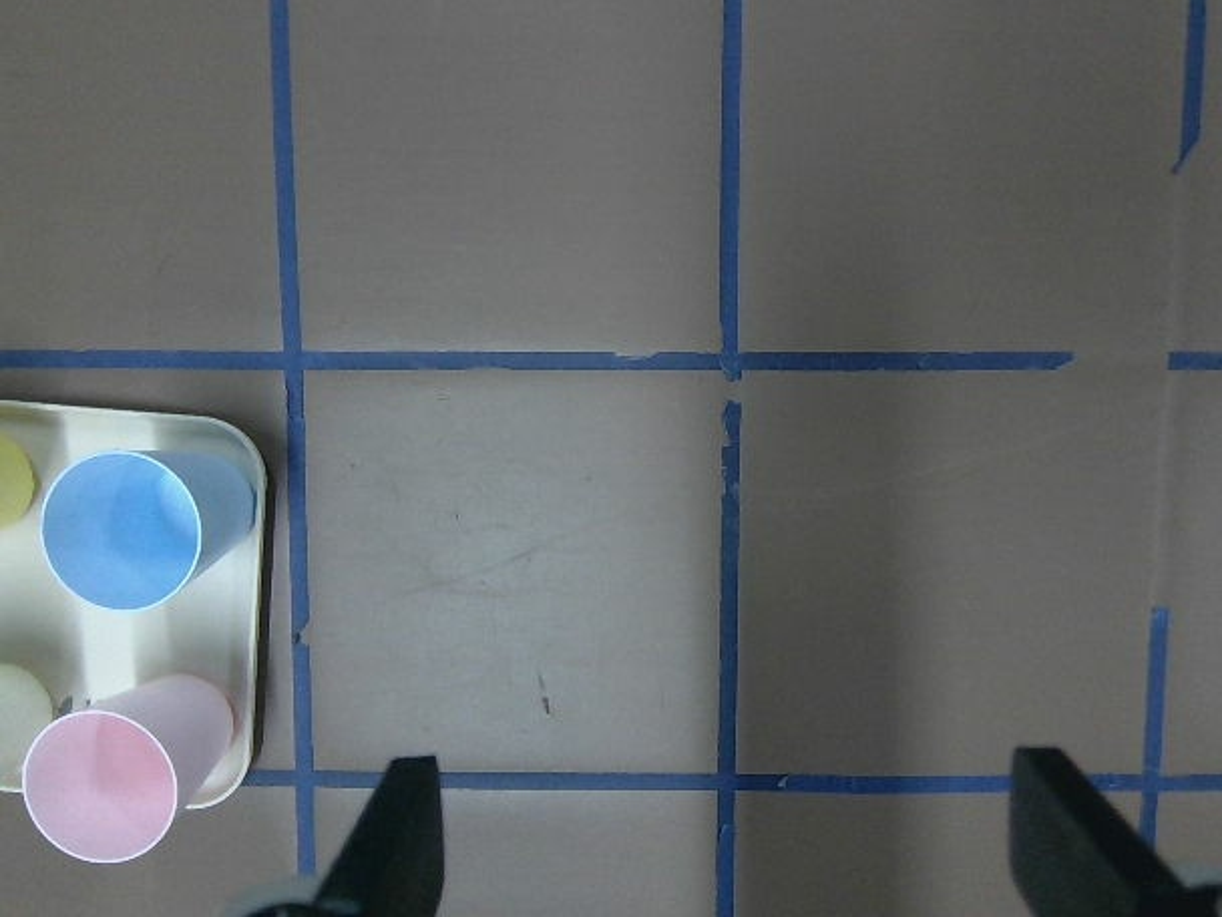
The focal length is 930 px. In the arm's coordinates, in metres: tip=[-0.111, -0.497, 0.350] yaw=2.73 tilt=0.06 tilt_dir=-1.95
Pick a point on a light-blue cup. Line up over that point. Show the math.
Light-blue cup: at (135, 523)
Spot straight below the gripper: (678, 509)
Error right in the picture ~ -0.287 m
Error up in the picture ~ 0.001 m
Picture right, in the arm's axes = (cos(yaw), sin(yaw)) = (cos(2.73), sin(2.73)) = (-0.916, 0.400)
Picture up, in the arm's axes = (-sin(yaw), cos(yaw)) = (-0.400, -0.916)
Move = error right * picture right + error up * picture up = -0.287 * (-0.916, 0.400) + 0.001 * (-0.400, -0.916) = (0.262, -0.116) m
New position = tip + move = (-0.111, -0.497) + (0.262, -0.116) = (0.151, -0.613) m
Length of the move = sqrt(0.262**2 + (-0.116)**2) = 0.287 m
Lined up before the move (within 0.02 m)? 0.287 >= 0.02, so no
